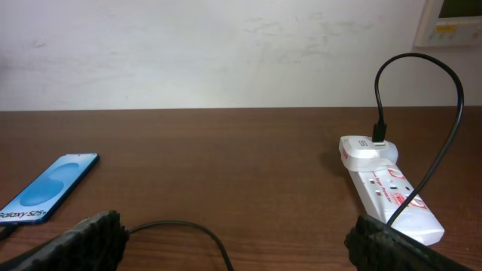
the white adapter at x=369, y=157 L-R distance from jaws	right: 18cm
forward distance from fingertips along the approach axis to the white adapter at x=369, y=157	22cm
